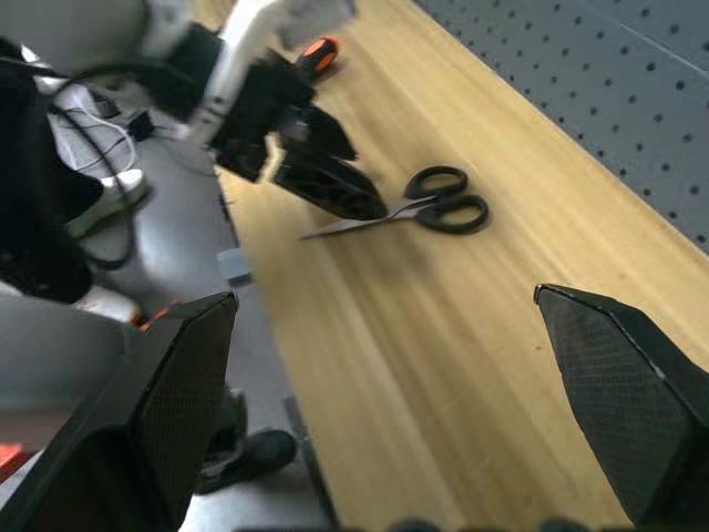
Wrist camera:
Q1. distance camera the scissors @ (443, 206)
1. 129 mm 2. 311 mm 3. 83 mm 4. 200 mm
A1. 2

Q2. distance camera pixel (503, 65)
1. 99 mm 2. 201 mm 3. 406 mm
A2. 3

Q3. distance camera pixel (184, 106)
1. 116 mm 2. 211 mm
A3. 2

Q4. distance camera pixel (589, 381)
1. 43 mm 2. 83 mm 3. 22 mm 4. 160 mm
A4. 2

Q5. distance camera pixel (376, 468)
1. 132 mm 2. 357 mm 3. 586 mm 4. 217 mm
A5. 4

